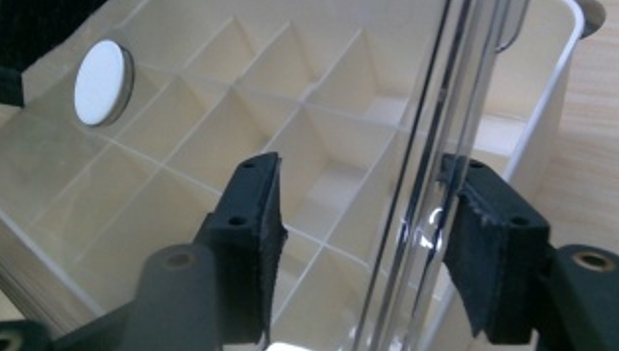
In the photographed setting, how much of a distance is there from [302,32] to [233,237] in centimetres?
22.7

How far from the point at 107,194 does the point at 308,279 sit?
163 millimetres

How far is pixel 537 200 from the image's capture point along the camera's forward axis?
0.657 feet

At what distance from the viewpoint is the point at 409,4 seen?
217 millimetres

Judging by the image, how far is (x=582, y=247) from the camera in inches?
2.78

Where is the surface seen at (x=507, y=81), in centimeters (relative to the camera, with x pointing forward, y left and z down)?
(21.4, -10.1, -4.8)

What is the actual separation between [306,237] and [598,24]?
22.3 centimetres

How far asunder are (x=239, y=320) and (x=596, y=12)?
28.8cm

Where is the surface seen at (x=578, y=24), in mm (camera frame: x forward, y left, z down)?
(155, -101, -57)

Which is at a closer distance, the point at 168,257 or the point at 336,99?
the point at 168,257

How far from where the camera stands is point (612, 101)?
0.216m

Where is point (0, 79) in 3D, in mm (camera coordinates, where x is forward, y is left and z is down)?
(261, 187, -58)

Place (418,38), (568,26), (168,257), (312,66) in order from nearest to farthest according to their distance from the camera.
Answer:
(168,257)
(568,26)
(418,38)
(312,66)

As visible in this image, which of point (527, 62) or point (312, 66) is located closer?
point (527, 62)

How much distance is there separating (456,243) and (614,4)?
0.256 m

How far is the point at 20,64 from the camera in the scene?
0.860ft

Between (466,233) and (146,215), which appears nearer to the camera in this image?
(466,233)

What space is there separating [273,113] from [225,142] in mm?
34

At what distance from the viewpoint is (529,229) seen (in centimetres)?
7.0

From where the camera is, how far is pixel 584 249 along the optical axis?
7.0 cm

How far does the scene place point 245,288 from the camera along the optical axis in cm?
7.7

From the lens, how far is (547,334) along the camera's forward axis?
7.0 cm

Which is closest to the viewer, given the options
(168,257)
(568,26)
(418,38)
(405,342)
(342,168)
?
(168,257)
